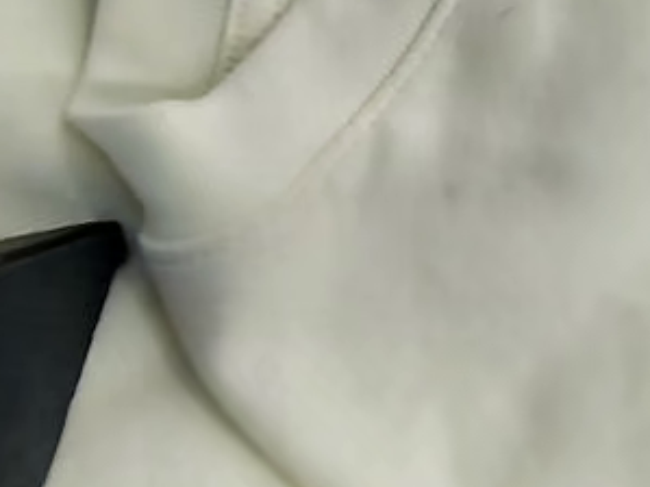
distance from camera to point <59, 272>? 3.3 in.
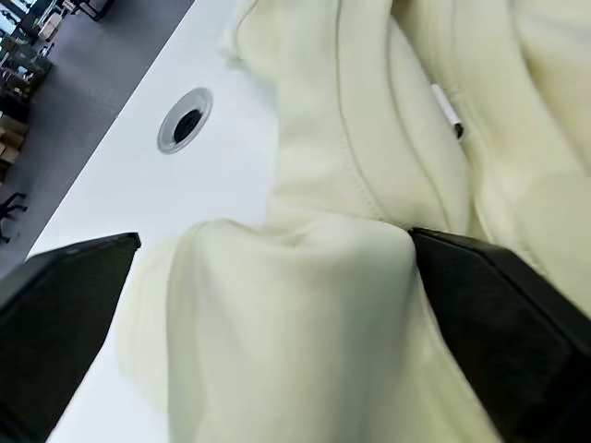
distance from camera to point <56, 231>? 11.4 in.
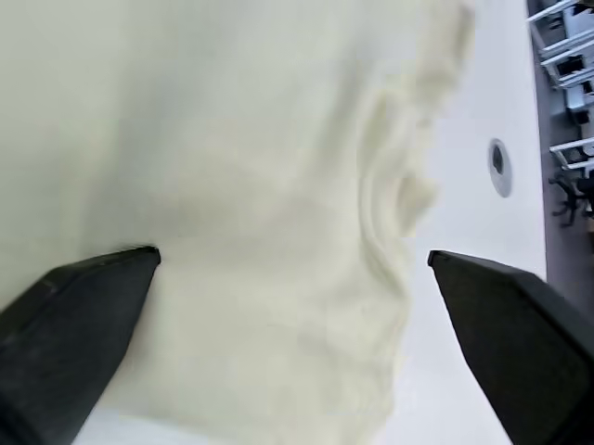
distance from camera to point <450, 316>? 3.5 in.
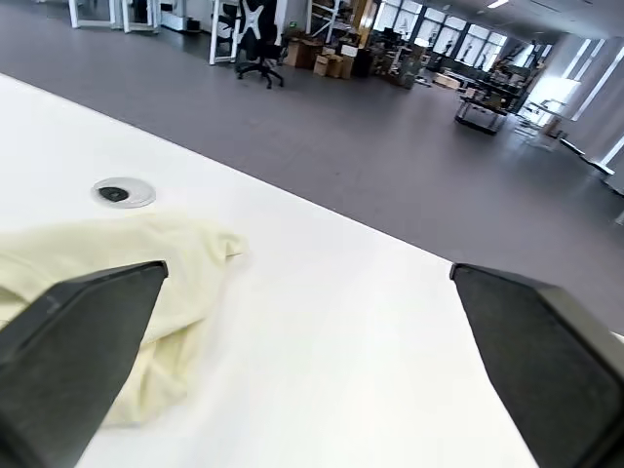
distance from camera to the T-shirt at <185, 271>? 10.4 in.
